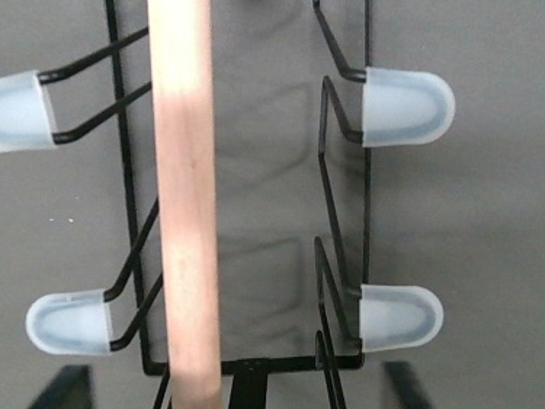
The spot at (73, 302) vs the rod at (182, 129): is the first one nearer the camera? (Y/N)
N.

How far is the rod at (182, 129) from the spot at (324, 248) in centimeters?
20.6

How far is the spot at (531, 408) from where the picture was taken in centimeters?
35.0

